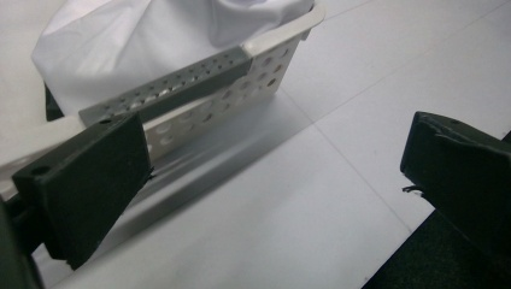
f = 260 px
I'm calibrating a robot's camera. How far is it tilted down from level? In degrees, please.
61

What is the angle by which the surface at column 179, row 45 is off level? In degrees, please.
20

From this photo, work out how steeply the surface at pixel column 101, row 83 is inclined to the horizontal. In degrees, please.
37

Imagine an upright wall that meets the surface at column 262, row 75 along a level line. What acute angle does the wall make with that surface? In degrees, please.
6

